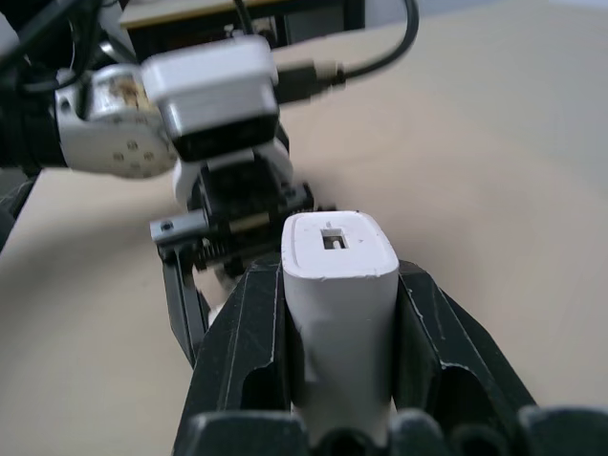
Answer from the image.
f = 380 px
depth reading for the spot at column 178, row 56 ... 12.9cm
3D dist the white charger at column 337, row 263 to the spot at column 337, row 393 ... 2.6cm
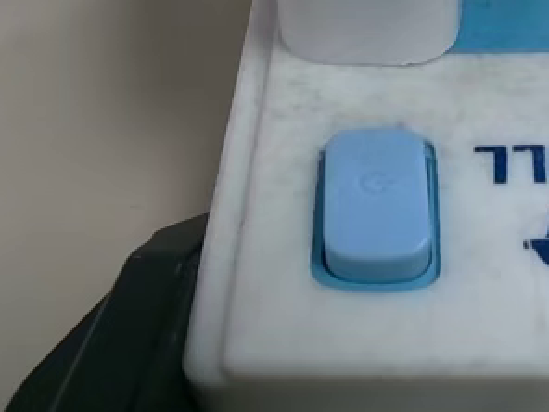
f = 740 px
depth reading for the spot at column 255, row 67 ... 9.5cm
3D dist the spot at column 153, row 277 to the blue socket at column 529, row 6 ... 6.1cm
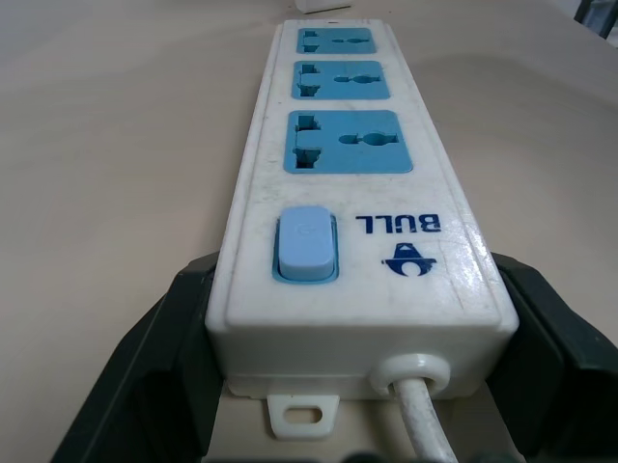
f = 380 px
depth reading for the power strip at column 353, row 203 ... 8.6cm
3D dist the spot at column 342, row 275 to the power strip at column 353, row 203 ... 2.0cm
